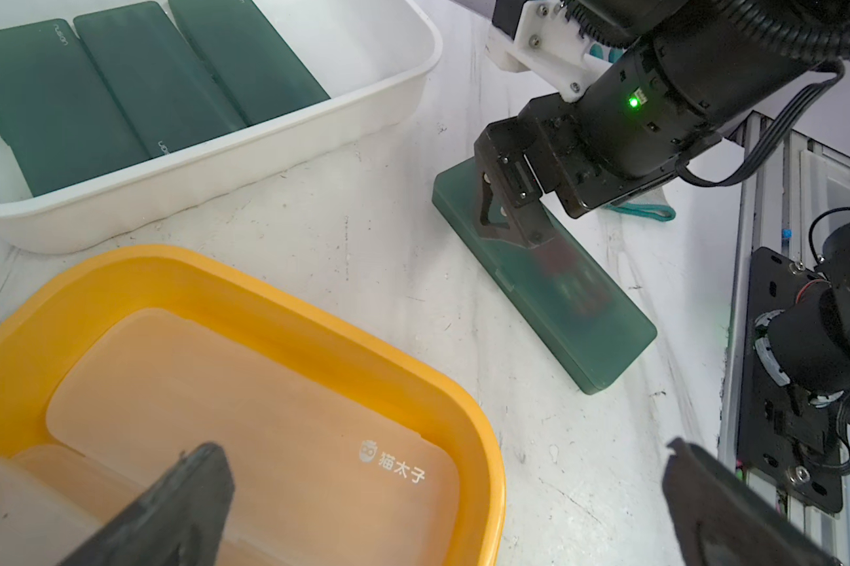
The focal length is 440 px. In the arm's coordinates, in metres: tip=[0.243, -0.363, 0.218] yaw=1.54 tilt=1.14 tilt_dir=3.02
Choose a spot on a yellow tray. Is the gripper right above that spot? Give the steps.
Yellow tray: at (230, 294)
Where the gripper would land: (398, 536)
Error right in the picture ≈ -0.102 m
Error up in the picture ≈ 0.102 m
Picture right, in the arm's axes = (cos(yaw), sin(yaw)) = (cos(1.54), sin(1.54)) = (0.031, 1.000)
Picture up, in the arm's axes = (-sin(yaw), cos(yaw)) = (-1.000, 0.031)
Move = error right × picture right + error up × picture up = -0.102 × (0.031, 1.000) + 0.102 × (-1.000, 0.031) = (-0.105, -0.099) m
New position = tip + move = (0.243, -0.363) + (-0.105, -0.099) = (0.138, -0.462) m
Distance to move = √((-0.105)² + (-0.099)²) = 0.144 m
Lined up (within 0.02 m)? 0.144 ≥ 0.02, so no
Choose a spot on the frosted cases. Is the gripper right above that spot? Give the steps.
Frosted cases: at (244, 409)
Where the gripper would land: (398, 536)
Error right in the picture ≈ -0.089 m
Error up in the picture ≈ 0.053 m
Picture right, in the arm's axes = (cos(yaw), sin(yaw)) = (cos(1.54), sin(1.54)) = (0.031, 1.000)
Picture up, in the arm's axes = (-sin(yaw), cos(yaw)) = (-1.000, 0.031)
Move = error right × picture right + error up × picture up = -0.089 × (0.031, 1.000) + 0.053 × (-1.000, 0.031) = (-0.056, -0.087) m
New position = tip + move = (0.243, -0.363) + (-0.056, -0.087) = (0.187, -0.450) m
Distance to move = √((-0.056)² + (-0.087)²) = 0.103 m
Lined up (within 0.02 m)? 0.103 ≥ 0.02, so no
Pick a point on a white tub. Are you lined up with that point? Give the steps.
White tub: at (218, 180)
Where the gripper would land: (398, 536)
Error right in the picture ≈ -0.145 m
Error up in the picture ≈ 0.201 m
Picture right, in the arm's axes = (cos(yaw), sin(yaw)) = (cos(1.54), sin(1.54)) = (0.031, 1.000)
Picture up, in the arm's axes = (-sin(yaw), cos(yaw)) = (-1.000, 0.031)
Move = error right × picture right + error up × picture up = -0.145 × (0.031, 1.000) + 0.201 × (-1.000, 0.031) = (-0.205, -0.139) m
New position = tip + move = (0.243, -0.363) + (-0.205, -0.139) = (0.038, -0.502) m
Distance to move = √((-0.205)² + (-0.139)²) = 0.248 m
Lined up (within 0.02 m)? 0.248 ≥ 0.02, so no
